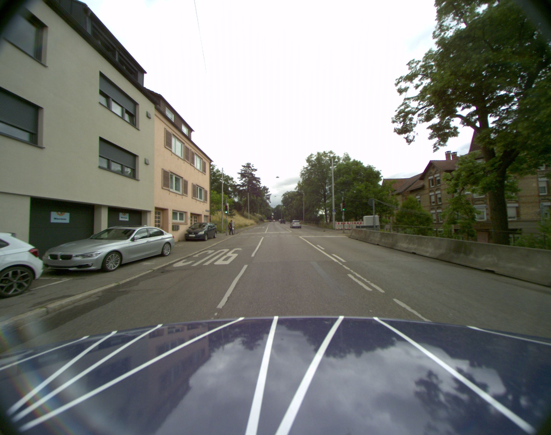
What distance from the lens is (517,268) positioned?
16.7 ft

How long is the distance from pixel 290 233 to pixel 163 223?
1735cm

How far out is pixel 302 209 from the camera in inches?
2256

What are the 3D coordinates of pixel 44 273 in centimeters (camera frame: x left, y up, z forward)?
(621, -144, 518)

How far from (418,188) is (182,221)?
139ft

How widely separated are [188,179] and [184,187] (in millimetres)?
1178

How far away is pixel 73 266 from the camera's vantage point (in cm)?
548

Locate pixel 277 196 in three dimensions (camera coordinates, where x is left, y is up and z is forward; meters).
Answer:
(-0.15, 6.56, 53.87)

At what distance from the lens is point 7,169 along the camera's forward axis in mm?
5552

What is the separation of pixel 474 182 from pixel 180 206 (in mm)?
18978

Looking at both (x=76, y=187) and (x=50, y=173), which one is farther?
(x=76, y=187)

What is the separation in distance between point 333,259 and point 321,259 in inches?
22.4

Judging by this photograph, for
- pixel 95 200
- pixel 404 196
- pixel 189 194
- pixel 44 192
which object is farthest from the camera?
pixel 404 196

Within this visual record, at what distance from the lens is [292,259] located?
9203 millimetres

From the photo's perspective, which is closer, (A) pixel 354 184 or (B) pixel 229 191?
(A) pixel 354 184

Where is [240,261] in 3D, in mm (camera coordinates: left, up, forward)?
(1519, -1763, 8203)

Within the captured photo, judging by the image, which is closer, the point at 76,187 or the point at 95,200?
the point at 76,187

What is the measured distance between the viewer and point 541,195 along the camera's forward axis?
25.0 meters

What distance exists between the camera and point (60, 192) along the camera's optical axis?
6.86m

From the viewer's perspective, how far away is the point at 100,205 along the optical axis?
8.32m

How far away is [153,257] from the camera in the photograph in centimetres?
816

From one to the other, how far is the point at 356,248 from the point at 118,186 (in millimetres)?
13684

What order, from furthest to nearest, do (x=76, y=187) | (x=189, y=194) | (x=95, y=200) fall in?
(x=189, y=194) → (x=95, y=200) → (x=76, y=187)
